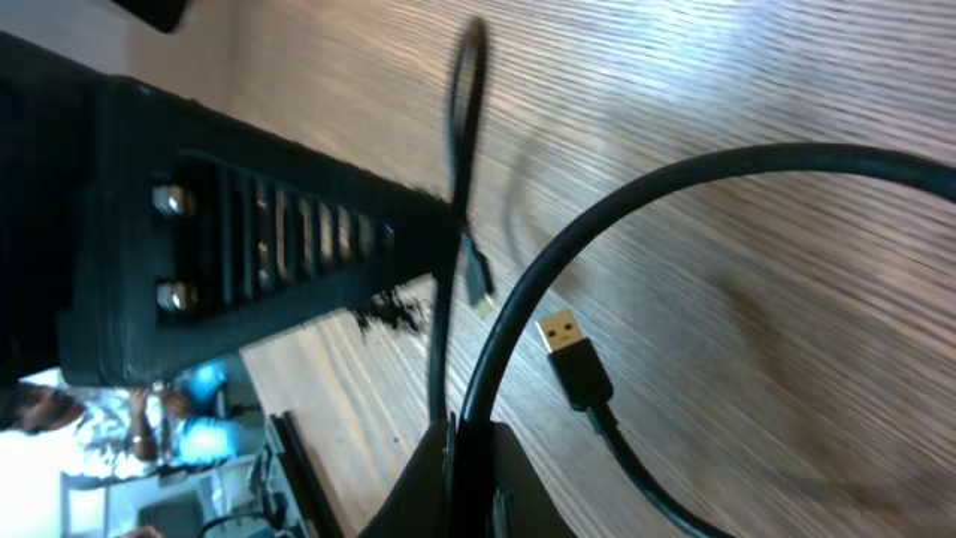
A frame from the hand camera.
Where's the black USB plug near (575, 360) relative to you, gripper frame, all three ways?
Right by 1.0in, up by 0.0in, forward by 1.1in
